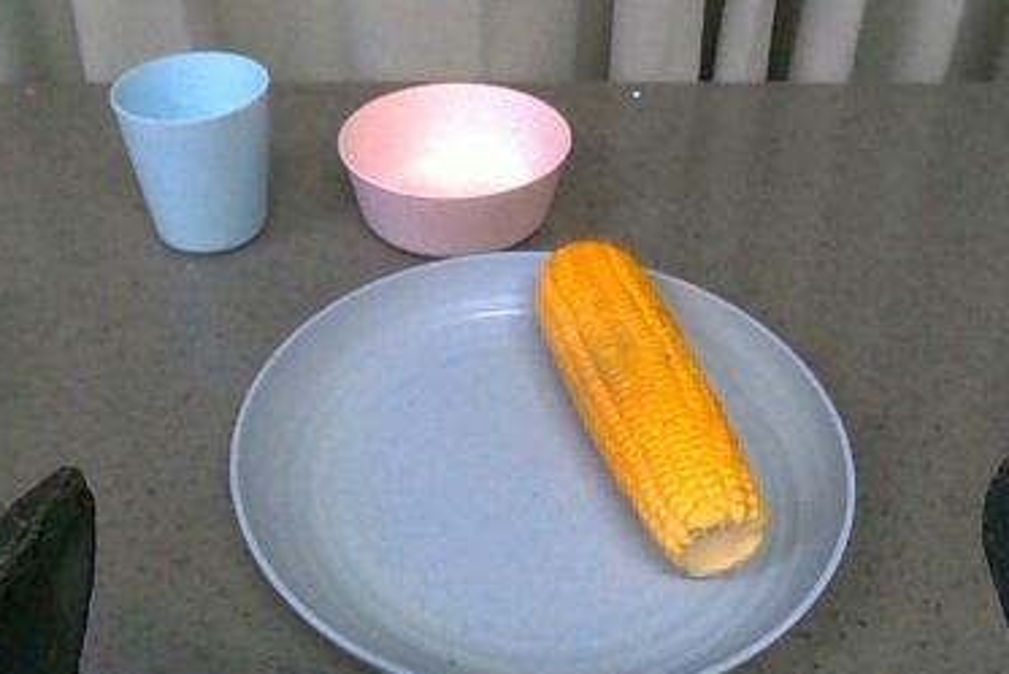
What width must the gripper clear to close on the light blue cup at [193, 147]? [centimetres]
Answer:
6.7 centimetres wide.
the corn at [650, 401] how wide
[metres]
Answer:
I'd put it at 0.048 metres.
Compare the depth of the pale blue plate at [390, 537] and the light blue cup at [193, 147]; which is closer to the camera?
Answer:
The pale blue plate is closest.
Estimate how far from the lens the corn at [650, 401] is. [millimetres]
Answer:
Its depth is about 384 millimetres.
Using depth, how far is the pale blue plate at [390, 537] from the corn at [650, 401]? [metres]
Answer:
Looks like 0.106 metres.
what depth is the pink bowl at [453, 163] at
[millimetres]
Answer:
Its depth is about 607 millimetres.
